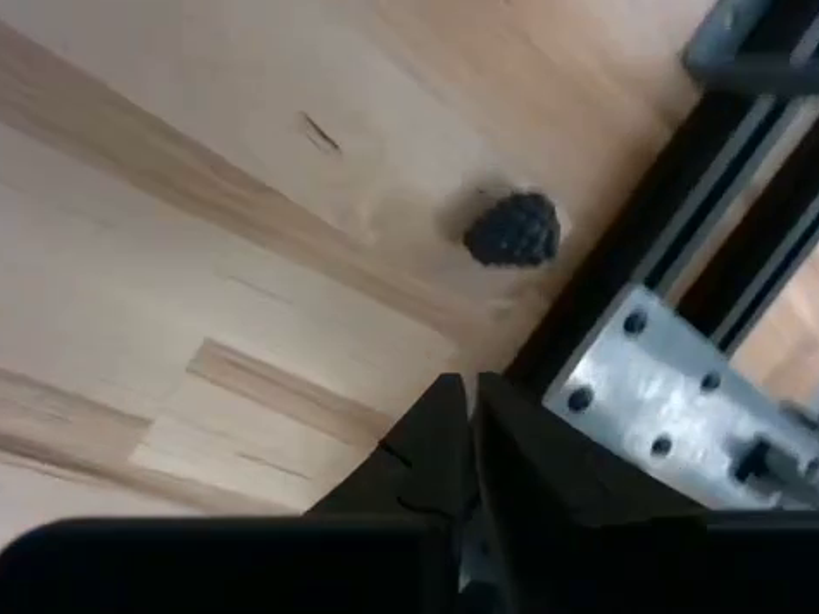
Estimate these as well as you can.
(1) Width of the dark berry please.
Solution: 28 mm
